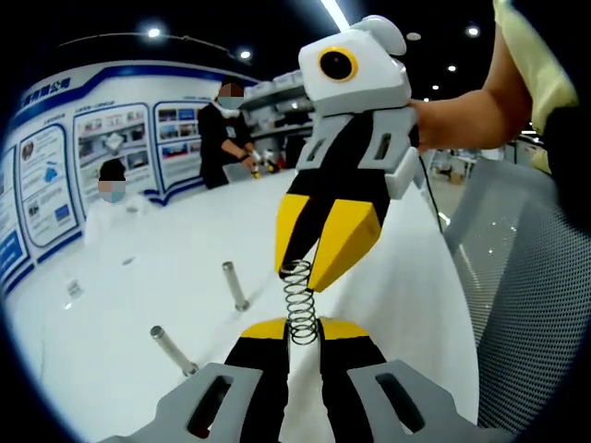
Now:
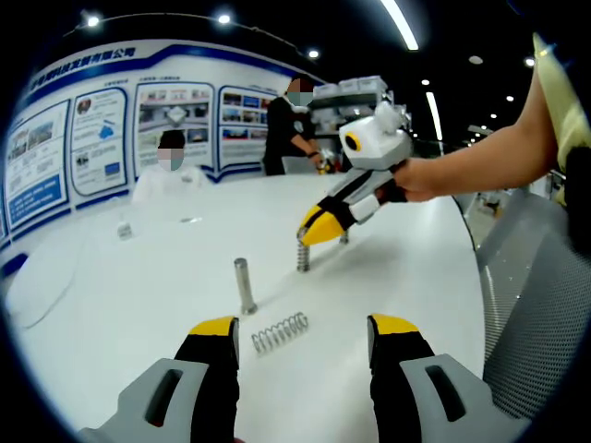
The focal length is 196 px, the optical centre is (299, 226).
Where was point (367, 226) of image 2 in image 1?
hidden
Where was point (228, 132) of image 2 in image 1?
[167, 150]
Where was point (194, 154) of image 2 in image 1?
[137, 180]
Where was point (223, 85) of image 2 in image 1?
[156, 102]
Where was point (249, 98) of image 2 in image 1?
[184, 110]
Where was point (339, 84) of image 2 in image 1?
[273, 81]
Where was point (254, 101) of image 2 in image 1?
[189, 112]
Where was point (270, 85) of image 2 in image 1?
[203, 93]
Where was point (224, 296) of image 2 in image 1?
[166, 356]
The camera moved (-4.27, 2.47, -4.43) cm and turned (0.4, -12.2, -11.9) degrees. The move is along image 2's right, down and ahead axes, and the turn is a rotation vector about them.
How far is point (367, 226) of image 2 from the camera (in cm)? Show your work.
Same point in image 1: hidden, so can't triangulate
Estimated depth ≈ 40.9 cm
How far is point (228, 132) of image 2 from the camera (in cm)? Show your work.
Same point in image 1: (167, 150)
Lens distortion: too large to triangulate
Estimated depth ≈ 211.0 cm
